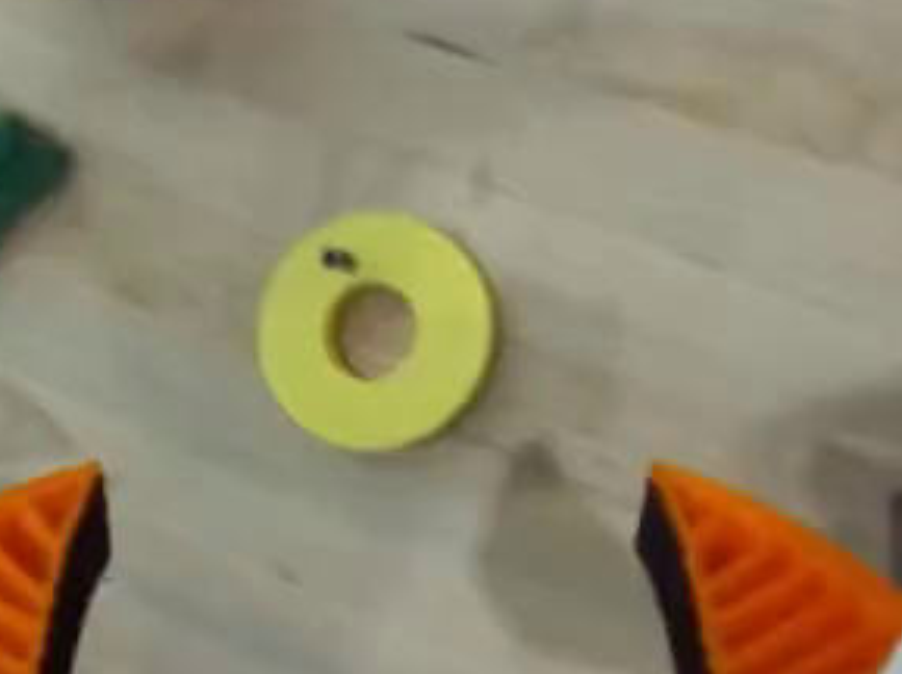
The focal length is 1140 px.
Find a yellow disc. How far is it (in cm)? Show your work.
Location: (379, 251)
Opposite edges: (260, 333), (494, 333)
Size in the image = 494 - 260 = 234 px
Physical size ≈ 9.1 cm
Depth = focal length · physical size / size in the image = 1140 · 9.1 / 234 = 44.3 cm
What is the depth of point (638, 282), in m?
0.408
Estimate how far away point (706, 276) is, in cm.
40.0
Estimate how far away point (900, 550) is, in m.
0.381
